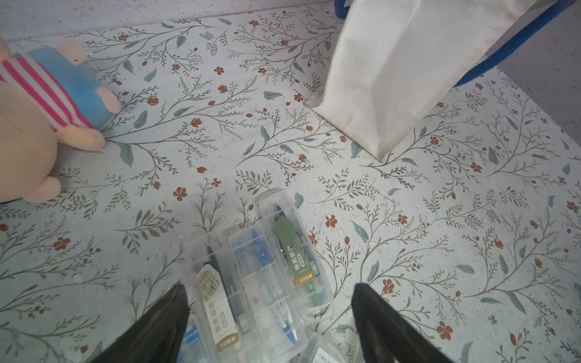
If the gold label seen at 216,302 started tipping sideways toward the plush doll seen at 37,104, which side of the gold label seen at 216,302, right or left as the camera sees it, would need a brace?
left
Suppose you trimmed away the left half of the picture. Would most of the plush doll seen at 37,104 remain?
no
